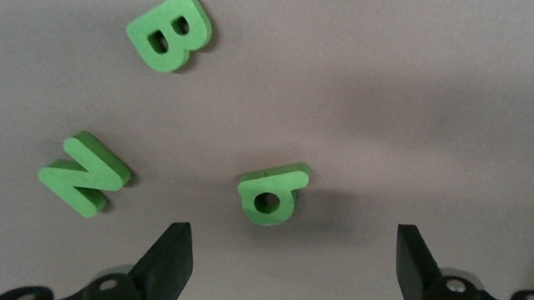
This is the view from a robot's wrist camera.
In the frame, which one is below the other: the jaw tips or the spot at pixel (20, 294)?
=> the spot at pixel (20, 294)
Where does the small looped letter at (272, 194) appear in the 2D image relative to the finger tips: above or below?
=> above
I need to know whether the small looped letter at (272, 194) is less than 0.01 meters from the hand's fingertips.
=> no
